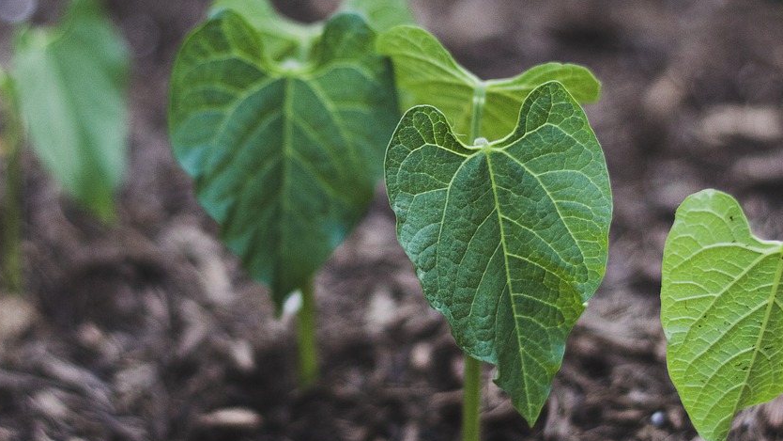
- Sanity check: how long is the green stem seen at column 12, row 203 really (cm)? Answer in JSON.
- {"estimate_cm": 5.6}
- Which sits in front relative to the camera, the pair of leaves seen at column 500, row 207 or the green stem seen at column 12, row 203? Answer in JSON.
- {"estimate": "pair of leaves"}
